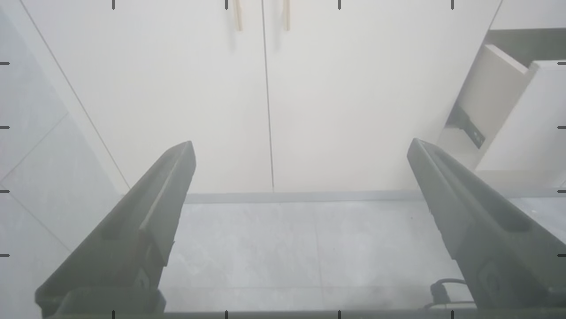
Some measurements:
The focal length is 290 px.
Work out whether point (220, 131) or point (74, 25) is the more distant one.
Point (220, 131).
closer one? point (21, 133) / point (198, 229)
Point (21, 133).
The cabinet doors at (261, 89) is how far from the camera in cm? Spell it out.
Fifty-eight centimetres.
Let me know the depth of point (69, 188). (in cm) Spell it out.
Fifty-eight centimetres.
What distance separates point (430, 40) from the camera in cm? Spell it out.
Fifty-one centimetres.
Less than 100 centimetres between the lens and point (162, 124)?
Yep.
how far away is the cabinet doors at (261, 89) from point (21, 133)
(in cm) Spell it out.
Forty-two centimetres.
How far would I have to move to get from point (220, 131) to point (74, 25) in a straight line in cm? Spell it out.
Thirty-two centimetres.
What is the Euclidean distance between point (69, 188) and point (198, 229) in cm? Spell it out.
Thirty-four centimetres.
